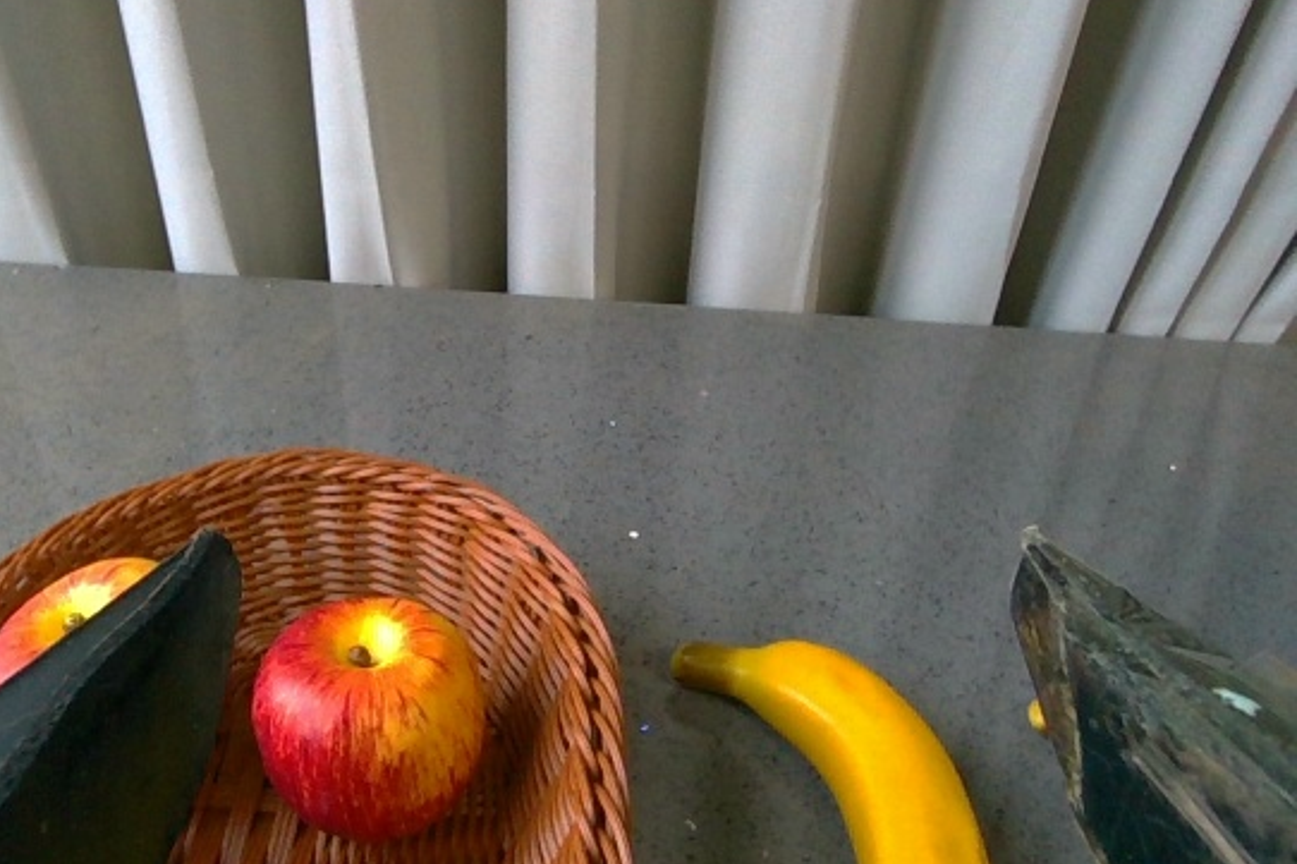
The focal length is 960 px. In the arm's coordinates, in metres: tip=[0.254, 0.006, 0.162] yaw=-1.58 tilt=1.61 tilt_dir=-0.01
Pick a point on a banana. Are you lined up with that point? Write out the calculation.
Banana: at (879, 757)
Going straight down, the gripper lands: below the image
Offset right in the image ≈ 0.118 m
Offset up in the image ≈ 0.145 m
Image right, in the arm's axes = (cos(yaw), sin(yaw)) = (cos(-1.58), sin(-1.58)) = (-0.009, -1.000)
Image up, in the arm's axes = (-sin(yaw), cos(yaw)) = (1.000, -0.009)
Move = offset right · image right + offset up · image up = 0.118 · (-0.009, -1.000) + 0.145 · (1.000, -0.009) = (0.144, -0.119) m
New position = tip + move = (0.254, 0.006) + (0.144, -0.119) = (0.398, -0.113) m
Distance to move = √(0.144² + (-0.119)²) = 0.187 m
Lined up (within 0.02 m)? 0.187 ≥ 0.02, so no
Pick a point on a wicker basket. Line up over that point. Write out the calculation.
Wicker basket: at (326, 525)
Going straight down, the gripper lands: below the image
Offset right in the image ≈ -0.089 m
Offset up in the image ≈ 0.246 m
Image right, in the arm's axes = (cos(yaw), sin(yaw)) = (cos(-1.58), sin(-1.58)) = (-0.009, -1.000)
Image up, in the arm's axes = (-sin(yaw), cos(yaw)) = (1.000, -0.009)
Move = offset right · image right + offset up · image up = -0.089 · (-0.009, -1.000) + 0.246 · (1.000, -0.009) = (0.247, 0.087) m
New position = tip + move = (0.254, 0.006) + (0.247, 0.087) = (0.501, 0.093) m
Distance to move = √(0.247² + 0.087²) = 0.262 m
Lined up before the move (within 0.02 m)? 0.262 ≥ 0.02, so no
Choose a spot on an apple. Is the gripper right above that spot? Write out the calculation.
Apple: at (369, 721)
Going straight down, the gripper lands: below the image
Offset right in the image ≈ -0.051 m
Offset up in the image ≈ 0.120 m
Image right, in the arm's axes = (cos(yaw), sin(yaw)) = (cos(-1.58), sin(-1.58)) = (-0.009, -1.000)
Image up, in the arm's axes = (-sin(yaw), cos(yaw)) = (1.000, -0.009)
Move = offset right · image right + offset up · image up = -0.051 · (-0.009, -1.000) + 0.120 · (1.000, -0.009) = (0.120, 0.050) m
New position = tip + move = (0.254, 0.006) + (0.120, 0.050) = (0.374, 0.056) m
Distance to move = √(0.120² + 0.050²) = 0.130 m
Lined up (within 0.02 m)? 0.130 ≥ 0.02, so no
